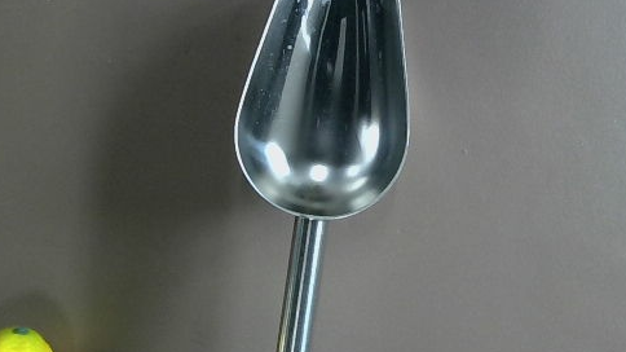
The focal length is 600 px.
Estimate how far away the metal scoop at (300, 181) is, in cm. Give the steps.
Physical size ≈ 8.2 cm
Edges: (248, 181), (393, 181)
Apparent size = 393 - 248 = 145 px
Depth = focal length * physical size / apparent size = 600 * 8.2 / 145 = 33.9 cm
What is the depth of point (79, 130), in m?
0.381
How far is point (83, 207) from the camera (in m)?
0.383
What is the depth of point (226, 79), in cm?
37.9
